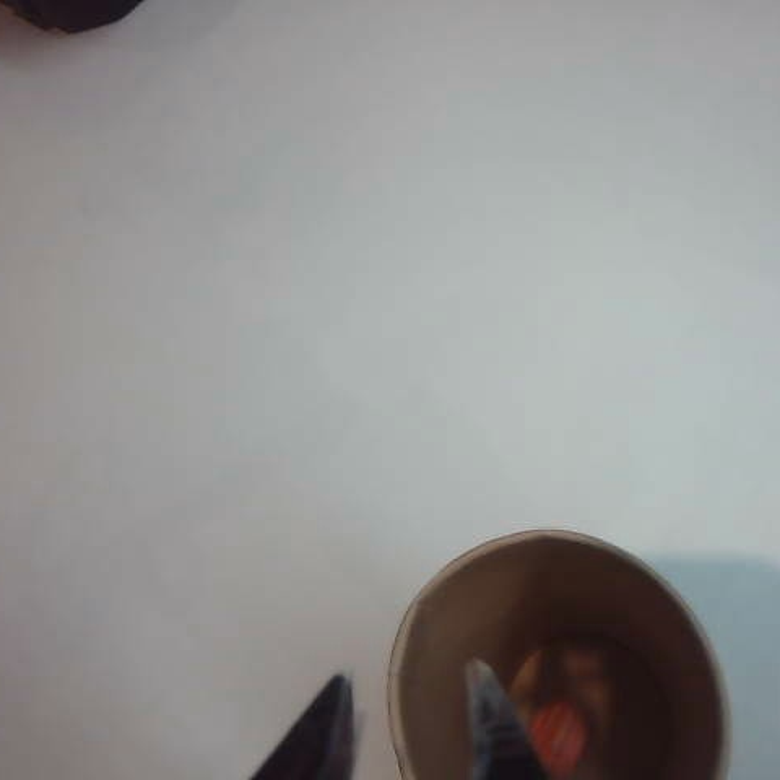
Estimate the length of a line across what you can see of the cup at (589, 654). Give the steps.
Actual size ≈ 7.4 cm
Edges: (390, 654), (710, 654)
Size in the image = 710 − 390 = 320 px
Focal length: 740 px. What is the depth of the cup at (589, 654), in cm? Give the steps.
Depth = focal length × actual size / size in the image = 740 × 7.4 / 320 = 17.1 cm
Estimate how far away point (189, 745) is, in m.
0.27
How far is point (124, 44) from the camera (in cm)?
47.2
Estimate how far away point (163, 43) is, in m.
0.46
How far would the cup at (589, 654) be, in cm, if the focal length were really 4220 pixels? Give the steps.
Depth = focal length × actual size / size in the image = 4220 × 7.4 / 320 = 97.6 cm
